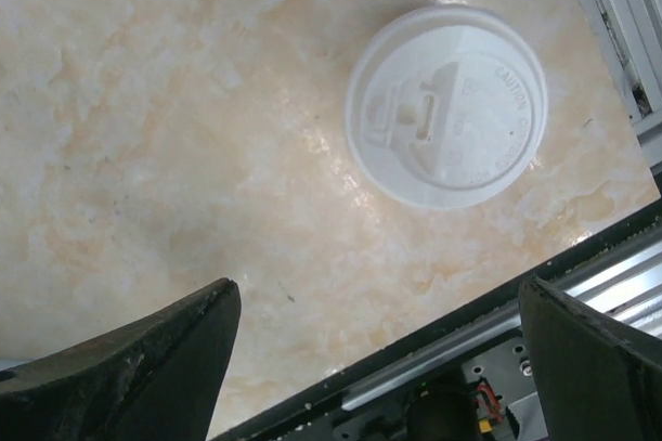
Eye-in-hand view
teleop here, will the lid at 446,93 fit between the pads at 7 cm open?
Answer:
no
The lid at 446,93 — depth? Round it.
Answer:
I'd say 19 cm.
